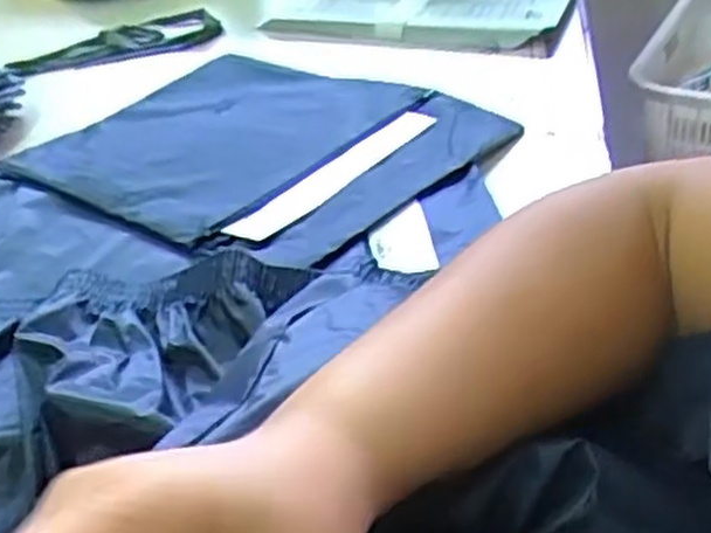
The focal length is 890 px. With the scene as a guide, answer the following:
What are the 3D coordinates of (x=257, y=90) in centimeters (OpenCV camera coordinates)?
(-8.9, -16.1, 80.9)

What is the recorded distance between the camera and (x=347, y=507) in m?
0.24

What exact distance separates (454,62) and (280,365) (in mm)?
607

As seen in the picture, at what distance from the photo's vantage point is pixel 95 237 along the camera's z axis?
613 mm

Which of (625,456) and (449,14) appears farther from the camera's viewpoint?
(449,14)

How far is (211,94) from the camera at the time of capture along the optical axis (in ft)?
2.85

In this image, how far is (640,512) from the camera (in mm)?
306

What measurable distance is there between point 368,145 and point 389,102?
0.06 m

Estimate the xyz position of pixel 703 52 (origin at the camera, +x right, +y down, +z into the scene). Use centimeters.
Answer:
(98.6, -60.8, 251.7)

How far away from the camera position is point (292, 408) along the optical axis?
26.8cm

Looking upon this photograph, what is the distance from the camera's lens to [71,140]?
752mm

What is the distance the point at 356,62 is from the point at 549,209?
2.044 ft

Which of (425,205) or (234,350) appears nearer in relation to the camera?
(234,350)

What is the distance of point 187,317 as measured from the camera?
0.48 metres

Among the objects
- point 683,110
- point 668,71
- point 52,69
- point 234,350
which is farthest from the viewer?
point 668,71

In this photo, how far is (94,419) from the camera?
0.40 meters

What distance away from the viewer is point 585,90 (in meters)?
1.07

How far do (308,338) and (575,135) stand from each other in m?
0.79

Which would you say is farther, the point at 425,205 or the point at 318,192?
the point at 318,192

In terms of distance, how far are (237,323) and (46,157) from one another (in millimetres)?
343

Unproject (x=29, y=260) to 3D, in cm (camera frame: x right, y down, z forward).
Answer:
(-22.4, -0.4, 60.7)

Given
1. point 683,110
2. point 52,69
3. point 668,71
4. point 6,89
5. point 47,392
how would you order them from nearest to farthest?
point 47,392 → point 6,89 → point 52,69 → point 683,110 → point 668,71

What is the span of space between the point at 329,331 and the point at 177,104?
519 mm
